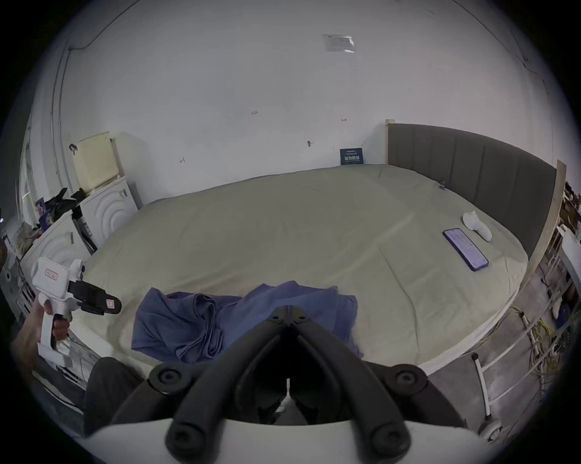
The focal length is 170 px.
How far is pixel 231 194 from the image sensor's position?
35.64 inches

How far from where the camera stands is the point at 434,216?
0.439 m

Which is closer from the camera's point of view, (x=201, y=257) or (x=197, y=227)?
(x=201, y=257)

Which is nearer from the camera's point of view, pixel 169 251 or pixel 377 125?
pixel 169 251

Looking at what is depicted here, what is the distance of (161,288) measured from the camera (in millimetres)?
347

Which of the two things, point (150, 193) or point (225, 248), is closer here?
point (225, 248)

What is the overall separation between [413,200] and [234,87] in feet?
4.147

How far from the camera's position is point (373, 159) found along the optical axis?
1158mm

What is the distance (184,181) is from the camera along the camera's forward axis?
1.200 meters

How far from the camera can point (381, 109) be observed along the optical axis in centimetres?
94.2

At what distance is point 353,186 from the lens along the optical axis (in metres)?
0.728

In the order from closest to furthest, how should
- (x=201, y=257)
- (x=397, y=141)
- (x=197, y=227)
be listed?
1. (x=201, y=257)
2. (x=197, y=227)
3. (x=397, y=141)

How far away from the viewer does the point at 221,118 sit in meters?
0.979

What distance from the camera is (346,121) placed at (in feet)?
3.332

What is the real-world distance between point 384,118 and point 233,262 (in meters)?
1.376

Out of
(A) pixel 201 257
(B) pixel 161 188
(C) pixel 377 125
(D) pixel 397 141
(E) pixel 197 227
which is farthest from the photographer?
(B) pixel 161 188

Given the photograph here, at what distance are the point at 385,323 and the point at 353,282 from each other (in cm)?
10.3

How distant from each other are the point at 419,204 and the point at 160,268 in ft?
2.918

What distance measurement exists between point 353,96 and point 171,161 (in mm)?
1470

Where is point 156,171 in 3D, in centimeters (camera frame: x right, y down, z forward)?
(-115.6, -52.9, 112.6)

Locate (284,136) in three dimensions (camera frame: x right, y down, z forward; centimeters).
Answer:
(-4.3, -66.4, 107.8)

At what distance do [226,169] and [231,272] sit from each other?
1.039 metres

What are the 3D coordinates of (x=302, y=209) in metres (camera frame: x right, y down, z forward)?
(0.043, -0.080, 0.601)
